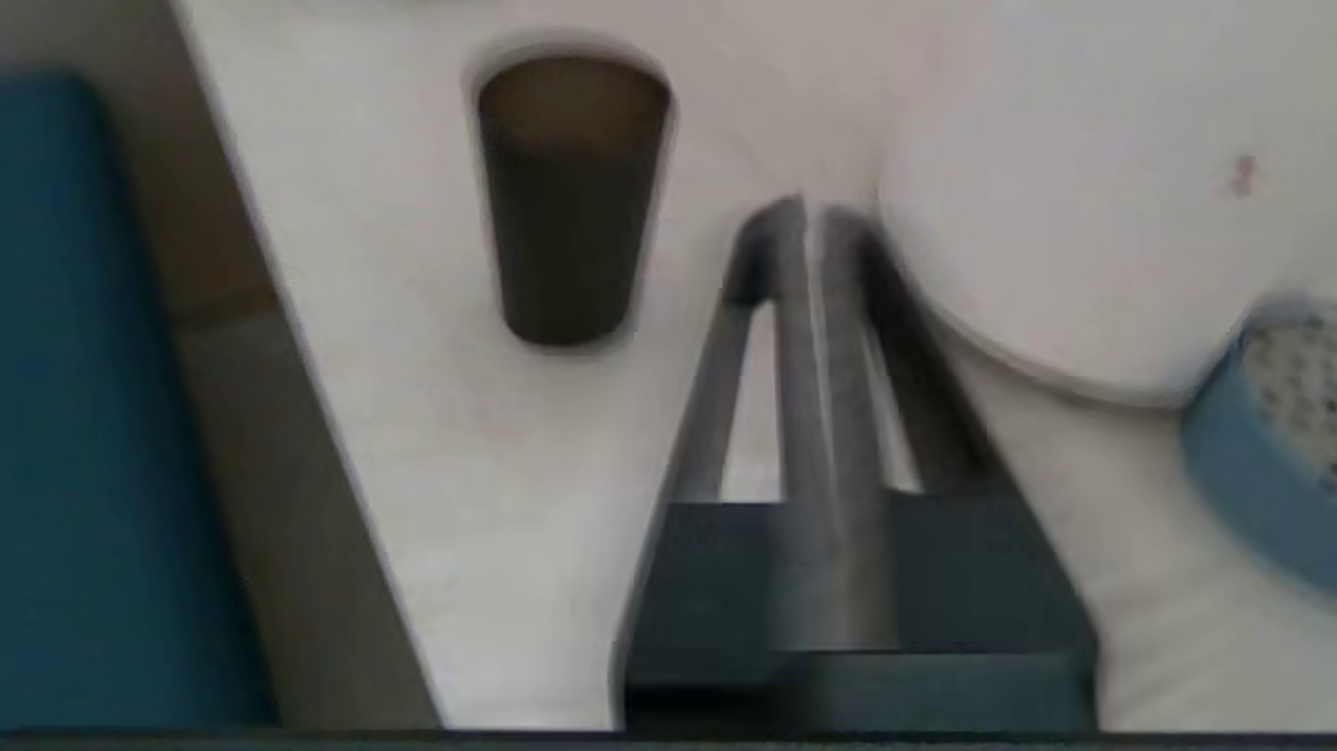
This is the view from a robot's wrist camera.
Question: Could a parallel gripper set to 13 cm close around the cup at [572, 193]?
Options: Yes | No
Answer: Yes

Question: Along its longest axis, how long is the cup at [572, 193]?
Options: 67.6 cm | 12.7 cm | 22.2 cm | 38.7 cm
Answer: 12.7 cm

